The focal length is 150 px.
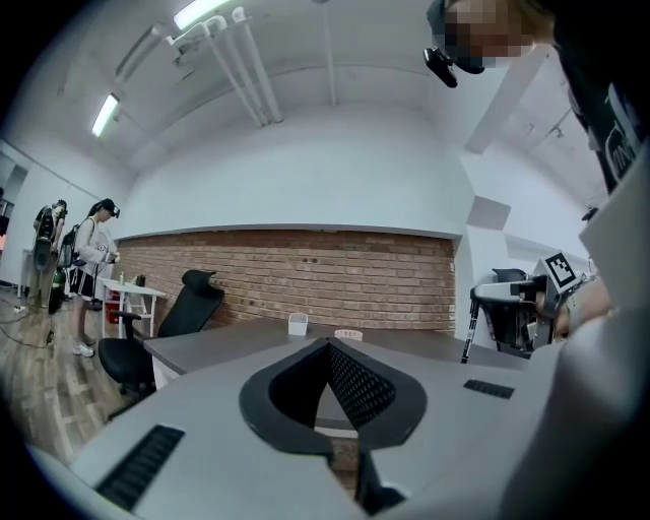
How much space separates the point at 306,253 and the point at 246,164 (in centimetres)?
112.1

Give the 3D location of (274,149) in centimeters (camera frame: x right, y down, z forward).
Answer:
(-49.7, -109.0, 127.9)

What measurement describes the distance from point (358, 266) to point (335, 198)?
52.0 cm

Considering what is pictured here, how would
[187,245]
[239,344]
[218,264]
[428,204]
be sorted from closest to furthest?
1. [239,344]
2. [428,204]
3. [218,264]
4. [187,245]

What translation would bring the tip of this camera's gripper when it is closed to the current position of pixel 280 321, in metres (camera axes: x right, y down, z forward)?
(-0.309, 0.364, 0.867)

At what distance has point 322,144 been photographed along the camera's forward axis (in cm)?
121.8

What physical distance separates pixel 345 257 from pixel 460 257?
878mm

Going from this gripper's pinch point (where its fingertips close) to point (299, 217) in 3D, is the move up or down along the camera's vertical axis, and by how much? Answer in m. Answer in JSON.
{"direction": "up", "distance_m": 0.356}

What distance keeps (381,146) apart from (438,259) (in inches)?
42.64

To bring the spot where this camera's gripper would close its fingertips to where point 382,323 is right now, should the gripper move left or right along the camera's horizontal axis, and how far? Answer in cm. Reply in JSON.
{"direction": "right", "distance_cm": 38.3}

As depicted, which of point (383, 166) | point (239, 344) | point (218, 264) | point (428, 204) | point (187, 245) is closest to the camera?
point (239, 344)

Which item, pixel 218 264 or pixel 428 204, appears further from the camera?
pixel 218 264

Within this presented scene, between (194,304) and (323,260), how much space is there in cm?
106.3

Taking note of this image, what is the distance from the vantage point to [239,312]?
1094 mm

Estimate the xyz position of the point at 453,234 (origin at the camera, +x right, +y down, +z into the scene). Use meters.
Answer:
(0.931, -0.189, 0.914)

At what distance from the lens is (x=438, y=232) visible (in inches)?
36.59

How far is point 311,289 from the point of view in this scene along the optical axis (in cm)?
107.6

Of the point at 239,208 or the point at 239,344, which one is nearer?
the point at 239,344

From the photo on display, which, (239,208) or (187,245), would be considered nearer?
(239,208)

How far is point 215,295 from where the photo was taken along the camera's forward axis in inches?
39.70

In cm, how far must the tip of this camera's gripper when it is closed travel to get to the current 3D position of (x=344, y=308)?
96.2

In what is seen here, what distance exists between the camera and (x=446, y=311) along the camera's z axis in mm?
926

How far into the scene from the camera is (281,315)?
3.463 ft

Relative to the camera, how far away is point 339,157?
115.6 centimetres

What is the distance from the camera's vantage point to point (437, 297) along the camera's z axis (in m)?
0.959

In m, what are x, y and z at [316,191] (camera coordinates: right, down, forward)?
(-0.066, -0.521, 1.101)

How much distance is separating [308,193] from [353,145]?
65.3cm
